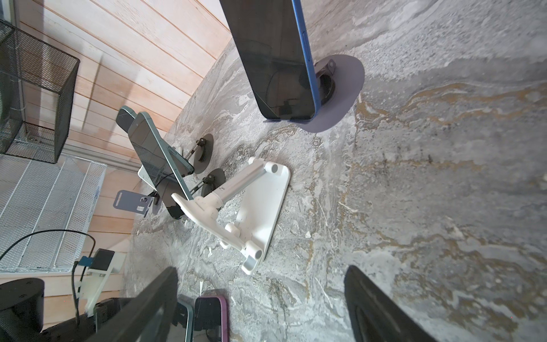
The spot at (80, 16) is farther from the camera than the spot at (232, 183) by 21.9 centimetres.
The estimated depth of the spot at (312, 254) from the camera is 17.4 centimetres.
The depth of the spot at (327, 186) is 18.0 centimetres.
The estimated distance from the spot at (100, 63) to the spot at (237, 298) is 63.0 centimetres.
